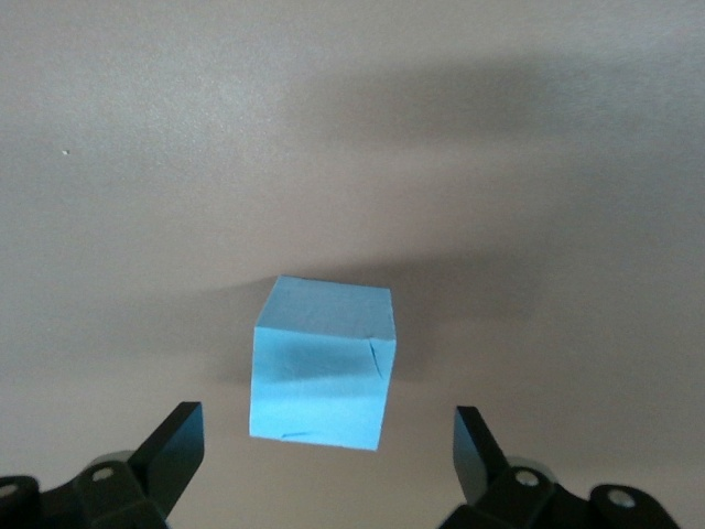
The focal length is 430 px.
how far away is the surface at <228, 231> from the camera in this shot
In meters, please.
The camera is 0.225 m from the surface at <228, 231>.
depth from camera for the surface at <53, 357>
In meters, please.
It's 0.254 m away.
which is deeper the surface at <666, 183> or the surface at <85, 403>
The surface at <85, 403> lies farther out.
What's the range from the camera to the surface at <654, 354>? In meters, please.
Close to 0.248 m.
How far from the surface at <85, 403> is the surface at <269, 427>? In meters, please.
About 0.148 m, straight-line.
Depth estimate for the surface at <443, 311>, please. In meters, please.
0.240 m.
